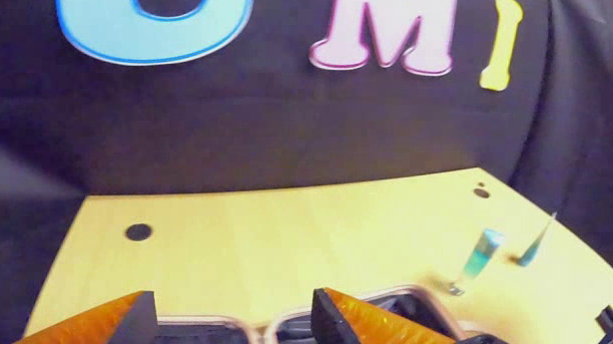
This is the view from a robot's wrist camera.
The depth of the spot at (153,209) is 23.8 inches.
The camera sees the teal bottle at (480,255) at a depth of 17.8 inches.
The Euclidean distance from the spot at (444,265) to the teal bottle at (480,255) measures 5.1 inches.
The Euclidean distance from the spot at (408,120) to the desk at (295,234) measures 15.1 inches.
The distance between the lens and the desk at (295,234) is 23.9 inches.
